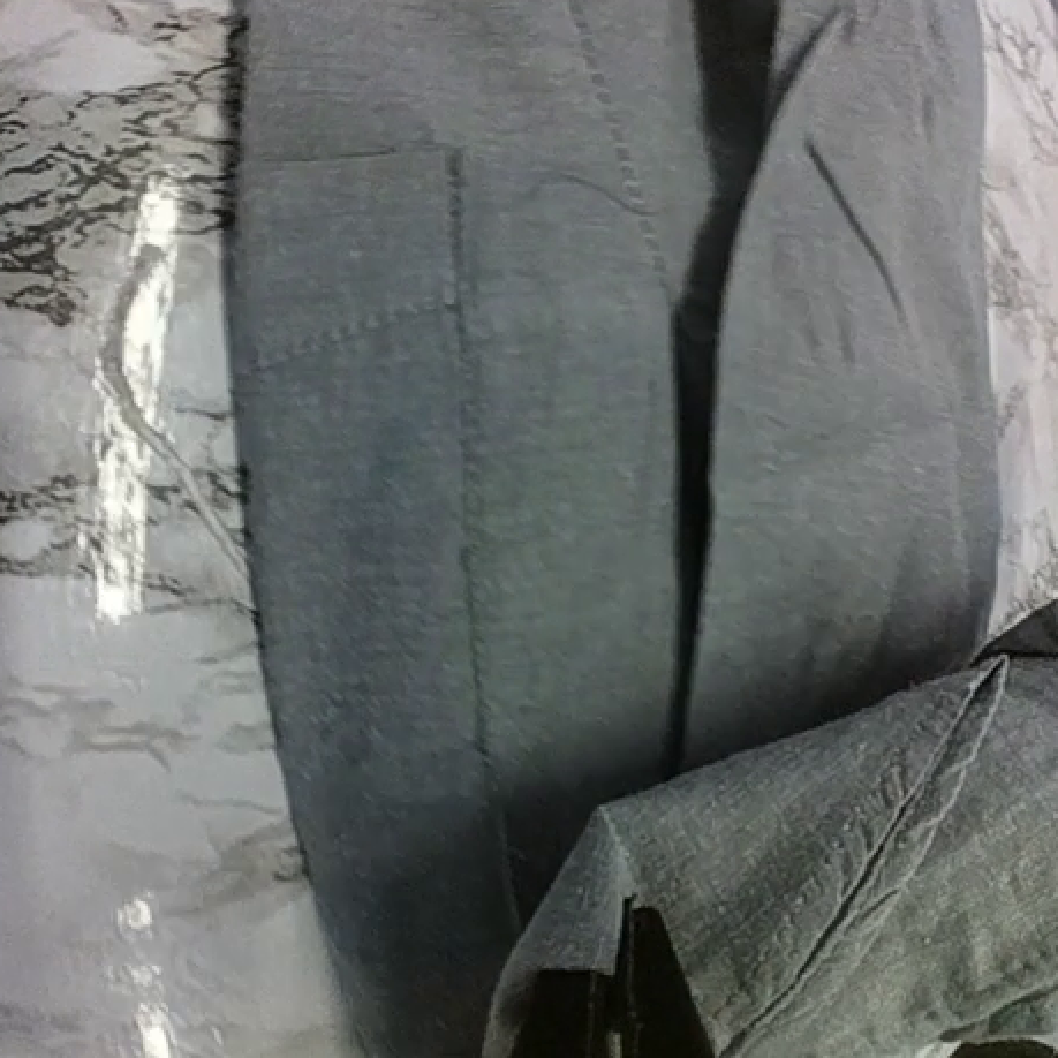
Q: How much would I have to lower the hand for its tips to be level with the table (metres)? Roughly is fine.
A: approx. 0.05 metres
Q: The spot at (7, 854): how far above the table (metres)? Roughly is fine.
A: approx. 0.00 metres
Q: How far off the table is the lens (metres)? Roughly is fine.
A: approx. 0.11 metres
